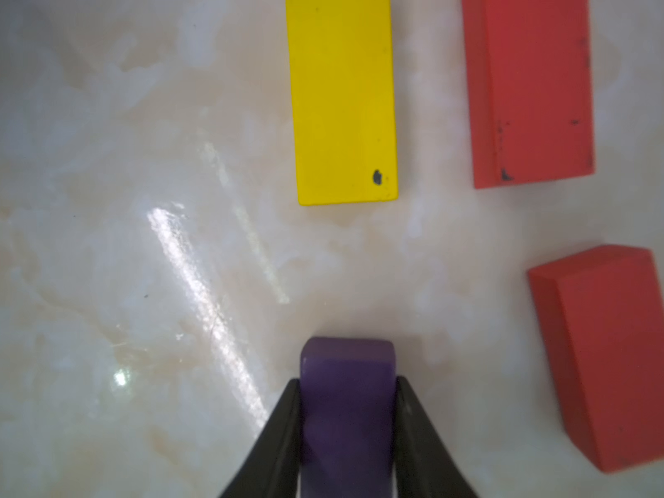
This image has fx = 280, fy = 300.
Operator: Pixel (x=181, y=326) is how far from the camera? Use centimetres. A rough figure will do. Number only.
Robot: 10
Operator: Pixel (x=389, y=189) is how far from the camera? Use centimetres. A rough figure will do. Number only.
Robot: 8
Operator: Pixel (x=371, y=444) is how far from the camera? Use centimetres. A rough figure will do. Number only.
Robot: 9
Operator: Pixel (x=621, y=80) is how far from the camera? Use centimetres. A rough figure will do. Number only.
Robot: 9
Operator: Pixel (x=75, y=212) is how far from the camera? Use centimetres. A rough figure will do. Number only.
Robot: 10
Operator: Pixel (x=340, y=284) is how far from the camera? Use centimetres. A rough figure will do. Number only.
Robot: 10
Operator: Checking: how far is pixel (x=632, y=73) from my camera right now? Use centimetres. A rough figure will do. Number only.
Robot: 9
